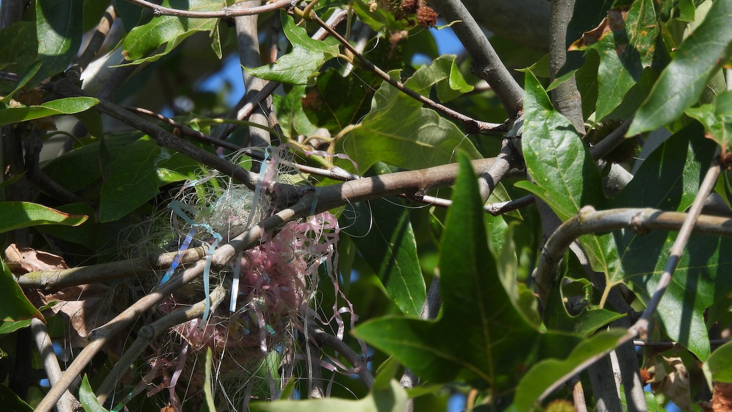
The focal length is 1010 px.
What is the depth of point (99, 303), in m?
0.657
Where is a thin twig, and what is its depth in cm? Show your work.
Pixel: (413, 94)
Edge pixels: (310, 18), (502, 132)
Size in the image = sqrt((502 - 310)^2 + (132 - 18)^2) = 223 px
Real size ≈ 15.0 cm
Depth = focal length * real size / size in the image = 1010 * 15.0 / 223 = 67.9 cm
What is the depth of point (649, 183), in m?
0.591
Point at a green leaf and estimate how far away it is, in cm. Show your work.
Pixel: (468, 310)
Edge pixels: (461, 155), (470, 381)
Size in the image = sqrt((470 - 461)^2 + (381 - 155)^2) = 226 px
Real size ≈ 10.6 cm
Depth = focal length * real size / size in the image = 1010 * 10.6 / 226 = 47.4 cm
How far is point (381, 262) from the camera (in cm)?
75.0
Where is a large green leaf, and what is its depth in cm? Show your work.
Pixel: (653, 248)
Edge pixels: (666, 142), (684, 345)
Size in the image = sqrt((684 - 666)^2 + (345 - 142)^2) = 204 px
Real size ≈ 11.6 cm
Depth = focal length * real size / size in the image = 1010 * 11.6 / 204 = 57.4 cm
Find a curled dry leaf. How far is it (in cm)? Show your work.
Pixel: (85, 309)
Edge pixels: (53, 313), (125, 302)
Size in the image = sqrt((125 - 53)^2 + (313 - 302)^2) = 73 px
Real size ≈ 4.6 cm
Depth = focal length * real size / size in the image = 1010 * 4.6 / 73 = 63.6 cm
